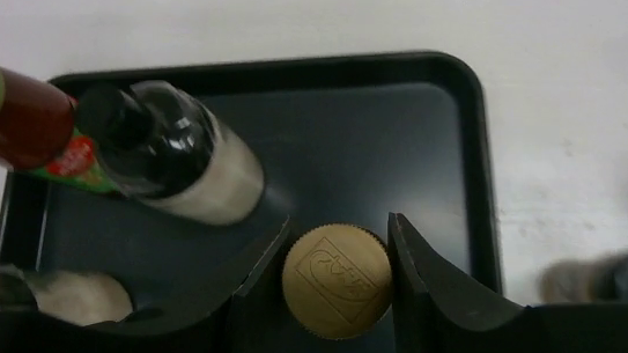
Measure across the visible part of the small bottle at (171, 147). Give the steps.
Physical span ≈ 5.9 cm
Edges: (128, 196), (206, 108)
Span in pixels = √((206 - 128)² + (196 - 108)²) = 118 px
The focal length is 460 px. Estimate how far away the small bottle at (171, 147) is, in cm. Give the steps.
Depth = focal length · physical span / span in pixels = 460 · 5.9 / 118 = 23.0 cm
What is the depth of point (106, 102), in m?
0.20
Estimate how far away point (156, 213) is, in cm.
33.2
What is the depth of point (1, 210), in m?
0.32
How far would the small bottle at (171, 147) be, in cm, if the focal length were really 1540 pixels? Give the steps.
Depth = focal length · physical span / span in pixels = 1540 · 5.9 / 118 = 77.0 cm
